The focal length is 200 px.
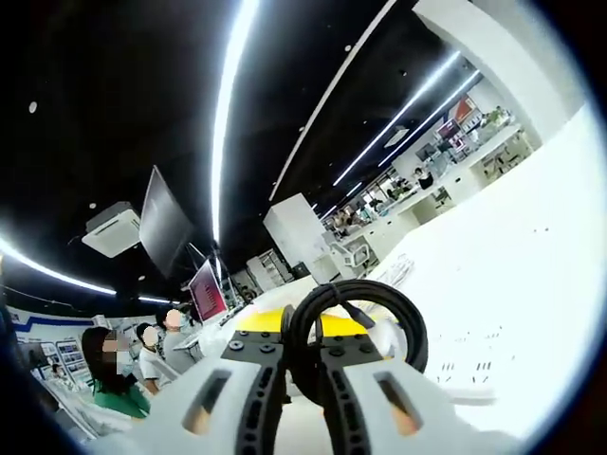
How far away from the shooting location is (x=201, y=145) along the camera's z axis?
2.23m

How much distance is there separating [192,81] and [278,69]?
96.5 cm

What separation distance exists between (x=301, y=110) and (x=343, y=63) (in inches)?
37.37

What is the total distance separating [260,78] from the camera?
1.75 m

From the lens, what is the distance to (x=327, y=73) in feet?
6.75

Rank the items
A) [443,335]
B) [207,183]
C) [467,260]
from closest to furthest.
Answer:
[443,335] < [467,260] < [207,183]

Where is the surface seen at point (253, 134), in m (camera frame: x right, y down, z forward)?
(-0.695, -1.306, 2.547)

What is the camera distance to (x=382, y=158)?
4.92m

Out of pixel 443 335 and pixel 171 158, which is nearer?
pixel 443 335

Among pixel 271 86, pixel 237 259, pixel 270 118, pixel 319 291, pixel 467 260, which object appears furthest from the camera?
pixel 237 259

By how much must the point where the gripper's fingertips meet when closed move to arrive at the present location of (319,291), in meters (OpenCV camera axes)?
(-0.002, -0.019, -0.017)

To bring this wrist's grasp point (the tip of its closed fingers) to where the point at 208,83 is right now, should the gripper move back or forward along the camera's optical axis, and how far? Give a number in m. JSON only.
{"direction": "forward", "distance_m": 1.376}

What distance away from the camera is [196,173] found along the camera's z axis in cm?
262.7

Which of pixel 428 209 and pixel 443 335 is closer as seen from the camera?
pixel 443 335

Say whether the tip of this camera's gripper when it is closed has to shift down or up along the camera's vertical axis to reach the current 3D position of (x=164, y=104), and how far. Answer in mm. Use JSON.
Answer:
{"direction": "up", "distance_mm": 1320}

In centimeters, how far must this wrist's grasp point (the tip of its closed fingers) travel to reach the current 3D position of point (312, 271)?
419.6

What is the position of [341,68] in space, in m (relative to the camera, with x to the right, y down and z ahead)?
(0.511, -2.098, 2.009)

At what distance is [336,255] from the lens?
364.8cm

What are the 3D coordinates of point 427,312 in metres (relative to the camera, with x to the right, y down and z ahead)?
(0.240, 0.165, 0.309)

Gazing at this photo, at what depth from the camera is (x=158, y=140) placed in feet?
5.73

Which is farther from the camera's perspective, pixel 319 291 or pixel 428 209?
pixel 428 209

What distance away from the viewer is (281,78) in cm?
188.0

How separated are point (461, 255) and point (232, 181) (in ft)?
11.30

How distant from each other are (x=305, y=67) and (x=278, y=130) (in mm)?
1072

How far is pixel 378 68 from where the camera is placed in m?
2.19

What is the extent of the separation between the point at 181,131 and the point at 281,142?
161.1cm

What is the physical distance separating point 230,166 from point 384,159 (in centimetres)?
400.6
